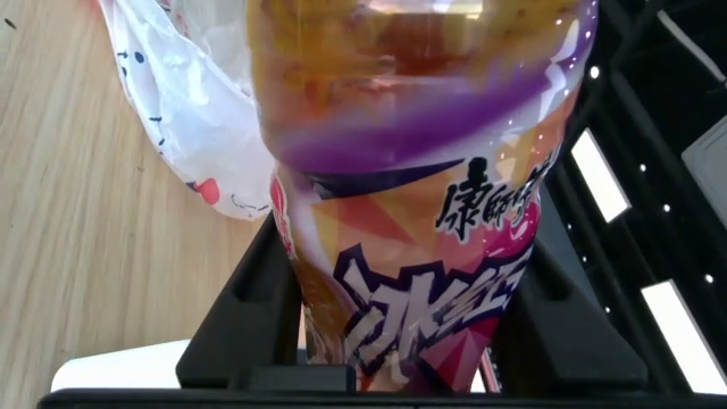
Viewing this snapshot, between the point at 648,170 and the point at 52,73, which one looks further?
the point at 648,170

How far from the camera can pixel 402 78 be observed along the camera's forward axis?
5.3 centimetres

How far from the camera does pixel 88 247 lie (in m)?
0.158

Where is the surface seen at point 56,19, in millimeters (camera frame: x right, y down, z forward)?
(-147, -88, 175)

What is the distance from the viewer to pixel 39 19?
0.544 feet

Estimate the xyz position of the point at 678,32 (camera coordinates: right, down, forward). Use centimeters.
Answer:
(229.6, -125.3, 268.8)

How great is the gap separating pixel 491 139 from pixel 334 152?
0.082 ft

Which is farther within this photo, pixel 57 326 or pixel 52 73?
pixel 52 73

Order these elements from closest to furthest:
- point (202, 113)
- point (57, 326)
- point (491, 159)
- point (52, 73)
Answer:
1. point (491, 159)
2. point (57, 326)
3. point (52, 73)
4. point (202, 113)

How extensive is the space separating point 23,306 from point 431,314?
0.463ft

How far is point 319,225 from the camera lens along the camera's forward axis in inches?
2.73

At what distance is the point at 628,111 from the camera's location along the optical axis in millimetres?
3249

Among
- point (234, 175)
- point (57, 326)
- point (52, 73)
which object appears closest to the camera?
point (57, 326)

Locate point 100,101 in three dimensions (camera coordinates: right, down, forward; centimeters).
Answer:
(-13.5, -5.3, 18.9)

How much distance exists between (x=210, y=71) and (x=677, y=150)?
3.740m

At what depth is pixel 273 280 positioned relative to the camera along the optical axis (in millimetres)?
83

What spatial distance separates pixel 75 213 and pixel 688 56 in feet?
12.052

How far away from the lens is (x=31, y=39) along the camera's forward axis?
0.159 m

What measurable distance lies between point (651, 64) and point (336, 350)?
3.835m

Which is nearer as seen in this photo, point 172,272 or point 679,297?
point 172,272

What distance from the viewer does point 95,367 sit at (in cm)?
12.6

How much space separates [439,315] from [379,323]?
12 millimetres

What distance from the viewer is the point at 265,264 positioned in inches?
3.47
